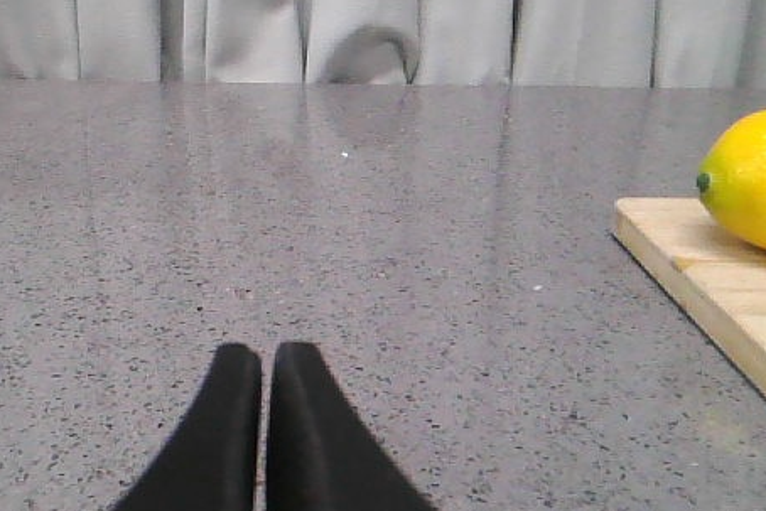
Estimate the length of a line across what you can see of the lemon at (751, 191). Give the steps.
True size ≈ 5.3 cm
Endpoints: (751, 115), (751, 242)
Size in pixels = 242 - 115 = 127 px
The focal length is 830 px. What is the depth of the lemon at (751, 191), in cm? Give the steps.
Depth = focal length · true size / size in pixels = 830 · 5.3 / 127 = 34.6 cm
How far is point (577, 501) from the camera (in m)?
0.236
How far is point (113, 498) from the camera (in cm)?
23.4
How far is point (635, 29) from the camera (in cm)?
71.0
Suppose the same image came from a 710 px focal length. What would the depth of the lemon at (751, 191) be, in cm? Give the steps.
Depth = focal length · true size / size in pixels = 710 · 5.3 / 127 = 29.6 cm
